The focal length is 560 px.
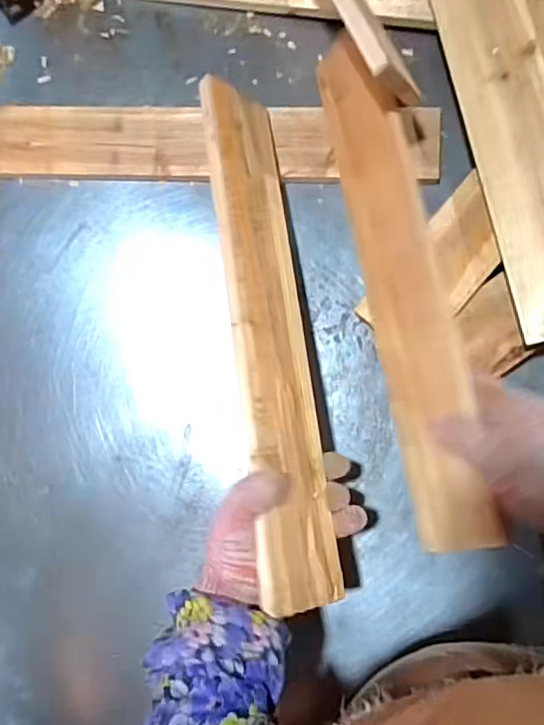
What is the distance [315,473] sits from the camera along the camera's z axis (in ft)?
1.556

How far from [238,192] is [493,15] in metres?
0.303

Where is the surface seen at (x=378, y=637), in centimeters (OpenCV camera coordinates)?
(10.4, 27.0, 54.9)

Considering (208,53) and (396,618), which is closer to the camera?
(396,618)

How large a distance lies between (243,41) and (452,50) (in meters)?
0.227

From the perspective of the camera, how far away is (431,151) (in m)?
0.579

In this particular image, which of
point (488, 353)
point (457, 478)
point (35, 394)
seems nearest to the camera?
point (457, 478)

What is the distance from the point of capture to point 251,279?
488mm

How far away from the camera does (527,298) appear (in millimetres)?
504

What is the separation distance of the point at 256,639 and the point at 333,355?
0.945ft

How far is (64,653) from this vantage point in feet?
1.869

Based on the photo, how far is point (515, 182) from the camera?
0.516 metres

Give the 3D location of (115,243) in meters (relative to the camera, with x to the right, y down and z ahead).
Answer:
(-0.171, -0.130, 0.611)

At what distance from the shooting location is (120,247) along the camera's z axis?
611 millimetres

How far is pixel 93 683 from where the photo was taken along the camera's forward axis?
557mm

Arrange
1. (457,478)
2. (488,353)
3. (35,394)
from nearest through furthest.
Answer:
(457,478) → (488,353) → (35,394)

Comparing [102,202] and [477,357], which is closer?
[477,357]

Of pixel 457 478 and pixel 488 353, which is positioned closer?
pixel 457 478

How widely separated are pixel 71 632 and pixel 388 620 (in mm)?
320

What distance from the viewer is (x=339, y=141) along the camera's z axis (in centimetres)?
56.4

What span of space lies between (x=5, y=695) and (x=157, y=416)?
12.58 inches

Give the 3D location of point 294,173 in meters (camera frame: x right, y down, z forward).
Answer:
(0.024, -0.198, 0.587)

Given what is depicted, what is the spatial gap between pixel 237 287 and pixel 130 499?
25.7 cm
